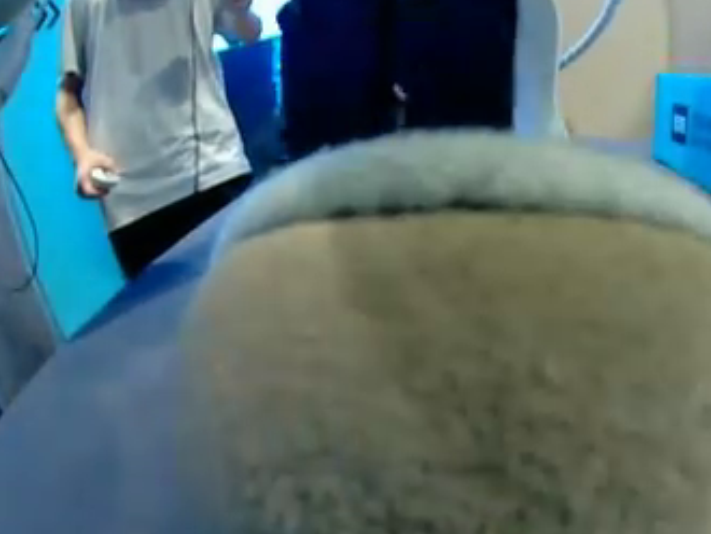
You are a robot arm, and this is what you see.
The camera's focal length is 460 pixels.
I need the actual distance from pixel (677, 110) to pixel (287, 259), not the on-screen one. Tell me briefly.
Roughly 62.8 centimeters.
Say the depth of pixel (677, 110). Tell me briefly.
Looks like 47.0 centimeters.
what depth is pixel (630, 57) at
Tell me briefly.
I'd say 152.0 centimeters.
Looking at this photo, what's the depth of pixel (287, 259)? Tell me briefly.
Roughly 5.1 centimeters from the viewpoint.
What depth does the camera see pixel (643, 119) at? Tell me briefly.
About 159.4 centimeters from the camera.
